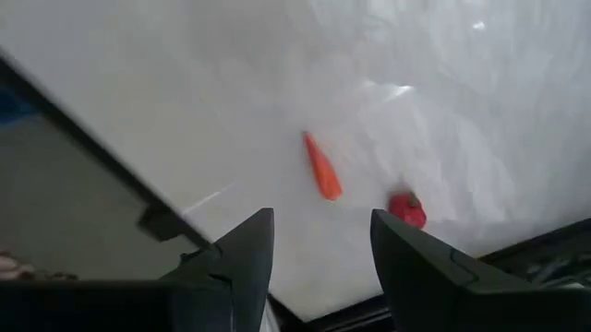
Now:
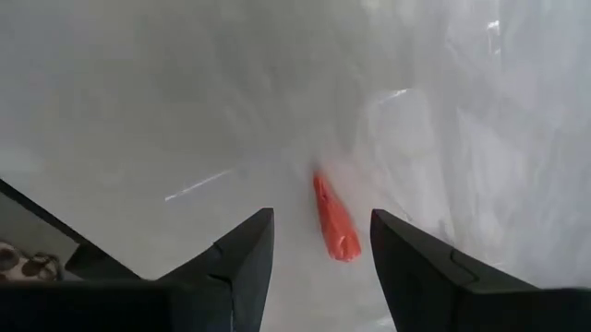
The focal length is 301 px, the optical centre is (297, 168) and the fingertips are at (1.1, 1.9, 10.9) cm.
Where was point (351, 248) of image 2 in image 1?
[335, 190]
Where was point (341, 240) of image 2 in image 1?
[327, 183]
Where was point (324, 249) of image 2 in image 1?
[316, 190]
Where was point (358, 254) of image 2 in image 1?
[341, 194]
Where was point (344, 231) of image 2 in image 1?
[329, 176]
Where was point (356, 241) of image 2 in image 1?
[339, 184]
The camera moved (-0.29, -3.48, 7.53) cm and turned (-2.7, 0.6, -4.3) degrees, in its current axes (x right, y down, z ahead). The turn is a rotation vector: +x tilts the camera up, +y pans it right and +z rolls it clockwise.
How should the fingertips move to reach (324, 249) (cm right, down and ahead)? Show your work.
In image 1: (316, 190)
Lens distortion: small
With the camera's turn undone = (316, 190) rotated by (2.7, -0.6, 4.3) degrees = (312, 177)
Shift in y = 177 − 249 = -72 px
Pixels from centre = 177 − 168 = 9 px
Depth = (focal length × move down − pixels from centre × move ahead) ÷ shift = (301 × (-3.48) − 9 × 7.53) ÷ (-72) = (-1047.48 − 67.77) ÷ (-72) = -1115.25 ÷ (-72) = 15.5 cm
Right of the camera = (x − centre x) × depth ÷ focal length = (324 − 297) × 15.5 ÷ 301 = 1.4 cm
Down from the camera = (y − centre y) × depth ÷ focal length = (249 − 168) × 15.5 ÷ 301 = 4.2 cm
From the fingertips = (right, down, depth) − fingertips = (1.4, 4.2, 15.5) − (1.1, 1.9, 10.9) = (0.3, 2.3, 4.6) cm
Would closing now pinch that exact spot? no
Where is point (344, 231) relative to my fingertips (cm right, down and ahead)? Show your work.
In image 1: (329, 176)
Lens distortion: small
With the camera's turn undone = (329, 176) rotated by (2.7, -0.6, 4.3) degrees = (326, 164)
Shift in y = 164 − 231 = -67 px
Pixels from centre = 164 − 168 = -4 px
Depth = (focal length × move down − pixels from centre × move ahead) ÷ shift = (301 × (-3.48) − (-4) × 7.53) ÷ (-67) = (-1047.48 − (-30.12)) ÷ (-67) = -1017.36 ÷ (-67) = 15.2 cm
Right of the camera = (x − centre x) × depth ÷ focal length = (344 − 297) × 15.2 ÷ 301 = 2.4 cm
Down from the camera = (y − centre y) × depth ÷ focal length = (231 − 168) × 15.2 ÷ 301 = 3.2 cm
From the fingertips = (right, down, depth) − fingertips = (2.4, 3.2, 15.2) − (1.1, 1.9, 10.9) = (1.3, 1.3, 4.3) cm
Would closing now pinch that exact spot? no
